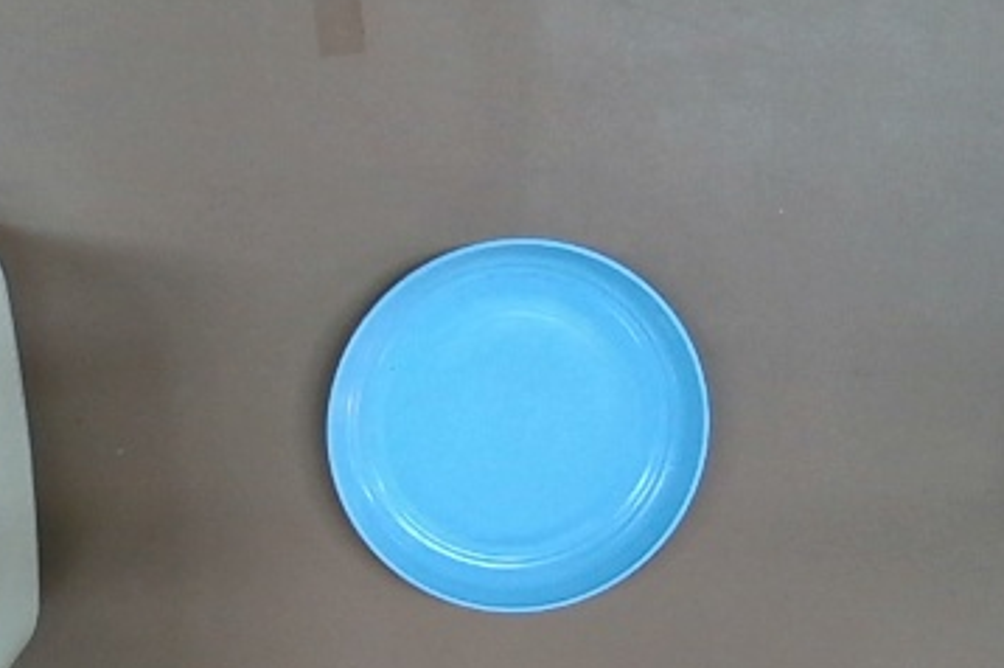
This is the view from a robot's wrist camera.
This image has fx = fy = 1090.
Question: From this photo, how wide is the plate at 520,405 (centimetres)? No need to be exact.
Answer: 20 cm.

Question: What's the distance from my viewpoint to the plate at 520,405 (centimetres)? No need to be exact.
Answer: 58 cm.

